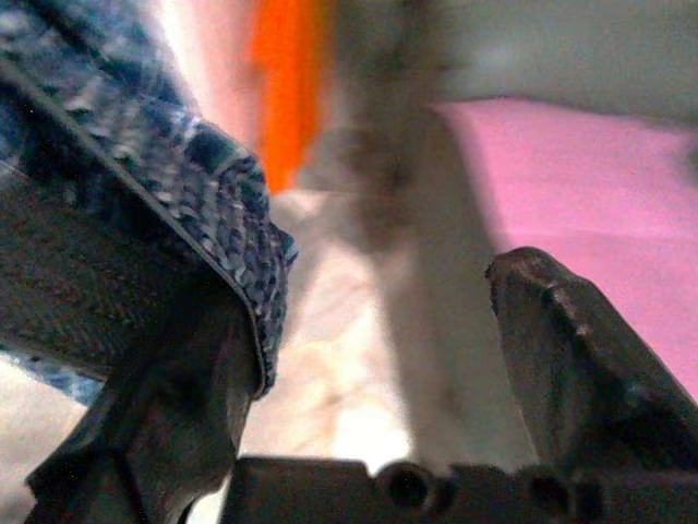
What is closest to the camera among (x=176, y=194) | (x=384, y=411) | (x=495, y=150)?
(x=176, y=194)

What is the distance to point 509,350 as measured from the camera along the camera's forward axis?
0.090 m

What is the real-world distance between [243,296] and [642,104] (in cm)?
88.3

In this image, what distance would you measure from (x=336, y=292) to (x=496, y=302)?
815 millimetres

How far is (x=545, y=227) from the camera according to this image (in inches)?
20.77

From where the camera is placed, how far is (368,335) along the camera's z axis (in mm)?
854

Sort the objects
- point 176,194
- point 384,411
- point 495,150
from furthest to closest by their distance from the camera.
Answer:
point 384,411 → point 495,150 → point 176,194

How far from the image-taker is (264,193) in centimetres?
9.7

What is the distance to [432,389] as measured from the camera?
0.808 metres

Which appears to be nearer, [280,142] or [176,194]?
[176,194]

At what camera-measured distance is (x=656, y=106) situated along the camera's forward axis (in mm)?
753

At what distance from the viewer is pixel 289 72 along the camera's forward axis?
0.755m

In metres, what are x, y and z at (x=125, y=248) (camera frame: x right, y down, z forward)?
(-0.044, -0.001, 0.086)

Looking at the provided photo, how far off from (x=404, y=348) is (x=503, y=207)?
40.4cm

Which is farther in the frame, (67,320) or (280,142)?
(280,142)

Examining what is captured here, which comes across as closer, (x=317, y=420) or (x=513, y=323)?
(x=513, y=323)

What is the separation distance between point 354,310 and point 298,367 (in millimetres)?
163

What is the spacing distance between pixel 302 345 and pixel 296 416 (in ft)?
0.430

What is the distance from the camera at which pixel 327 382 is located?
2.594 ft

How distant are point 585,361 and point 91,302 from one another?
84 mm

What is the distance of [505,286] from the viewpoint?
91 millimetres

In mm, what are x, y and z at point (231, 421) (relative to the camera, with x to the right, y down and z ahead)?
(-19, 27, 72)

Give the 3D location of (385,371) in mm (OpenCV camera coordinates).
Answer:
(64, 214, 815)
